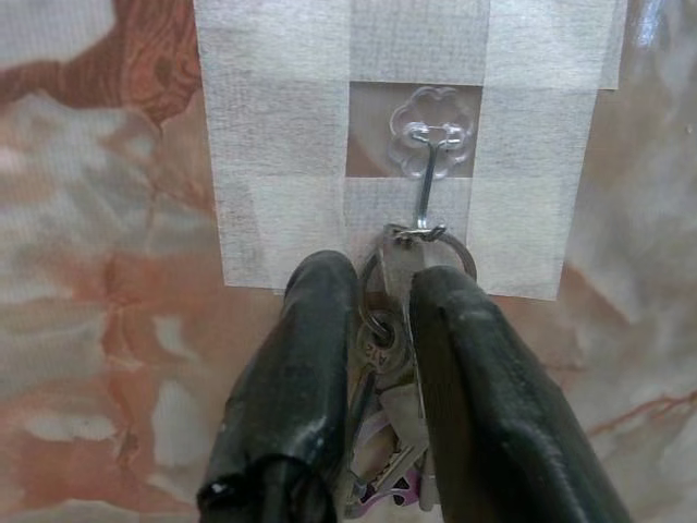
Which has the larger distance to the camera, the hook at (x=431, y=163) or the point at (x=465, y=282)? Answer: hook at (x=431, y=163)
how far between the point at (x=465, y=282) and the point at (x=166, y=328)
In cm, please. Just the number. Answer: 8.7
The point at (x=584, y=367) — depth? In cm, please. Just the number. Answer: 14.5
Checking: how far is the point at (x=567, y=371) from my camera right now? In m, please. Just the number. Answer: 0.146
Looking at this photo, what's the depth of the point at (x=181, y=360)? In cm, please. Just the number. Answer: 13.1
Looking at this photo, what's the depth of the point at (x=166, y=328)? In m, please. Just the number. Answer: 0.127
